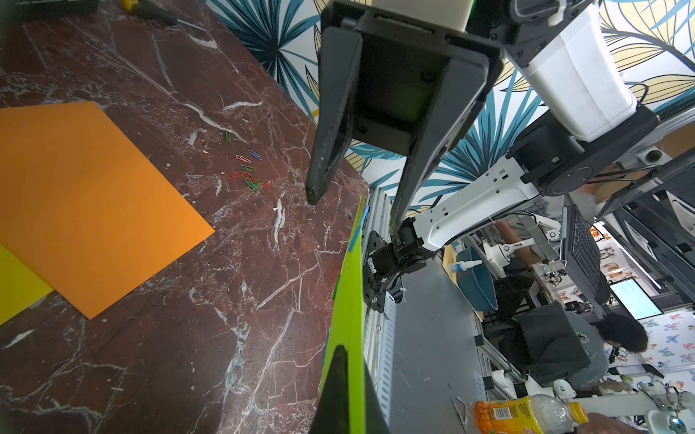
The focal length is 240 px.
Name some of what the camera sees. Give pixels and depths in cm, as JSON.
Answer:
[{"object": "bottle", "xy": [534, 413], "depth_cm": 49.8}, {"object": "barcode", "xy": [500, 413], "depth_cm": 53.9}]

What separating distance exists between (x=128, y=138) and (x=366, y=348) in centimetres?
47.1

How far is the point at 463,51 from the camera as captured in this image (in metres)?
0.123

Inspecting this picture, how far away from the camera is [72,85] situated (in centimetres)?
30.1

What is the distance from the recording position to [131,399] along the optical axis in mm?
217

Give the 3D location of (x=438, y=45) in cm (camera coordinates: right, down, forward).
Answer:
(4.7, -8.1, 12.4)

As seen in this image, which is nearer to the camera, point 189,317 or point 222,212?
point 189,317

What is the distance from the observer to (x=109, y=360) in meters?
0.219

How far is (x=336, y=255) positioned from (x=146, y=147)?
346 millimetres

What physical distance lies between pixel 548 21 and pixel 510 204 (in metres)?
0.254

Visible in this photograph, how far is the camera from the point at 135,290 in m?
0.254

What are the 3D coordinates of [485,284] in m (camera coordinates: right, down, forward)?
(0.550, 0.253, 0.965)

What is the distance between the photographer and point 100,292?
233 millimetres

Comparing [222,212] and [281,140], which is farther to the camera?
[281,140]

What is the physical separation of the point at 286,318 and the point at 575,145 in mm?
454

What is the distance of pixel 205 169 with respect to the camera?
38.0 cm

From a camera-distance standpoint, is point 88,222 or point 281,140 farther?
point 281,140

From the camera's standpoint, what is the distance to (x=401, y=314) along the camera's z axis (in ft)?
1.844
